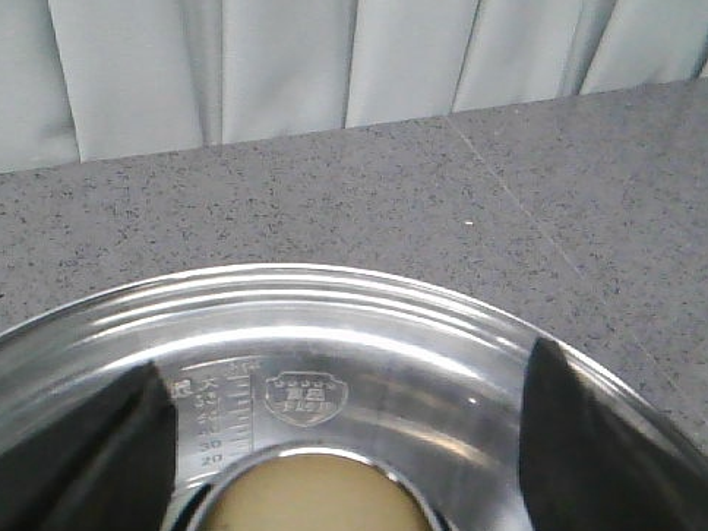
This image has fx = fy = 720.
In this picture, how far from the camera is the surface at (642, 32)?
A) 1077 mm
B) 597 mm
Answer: B
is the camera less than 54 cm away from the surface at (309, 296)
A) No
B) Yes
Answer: B
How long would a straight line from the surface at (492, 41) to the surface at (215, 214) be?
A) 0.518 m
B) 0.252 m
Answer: B
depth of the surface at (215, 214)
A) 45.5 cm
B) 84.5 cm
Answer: A
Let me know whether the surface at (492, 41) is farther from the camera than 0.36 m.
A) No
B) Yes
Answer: B
